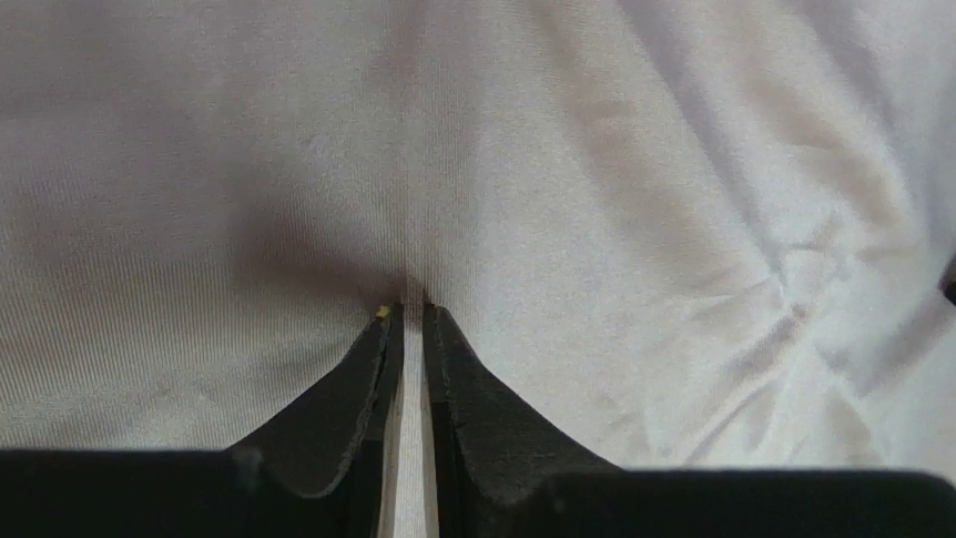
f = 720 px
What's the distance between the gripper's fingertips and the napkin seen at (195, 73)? The distance from the fingertips to the napkin seen at (195, 73) is 2.6 in.
